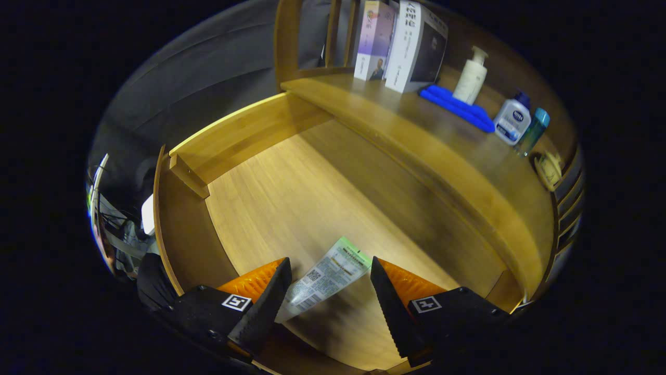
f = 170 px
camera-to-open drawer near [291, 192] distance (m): 0.230
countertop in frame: yes
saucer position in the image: no saucer in view
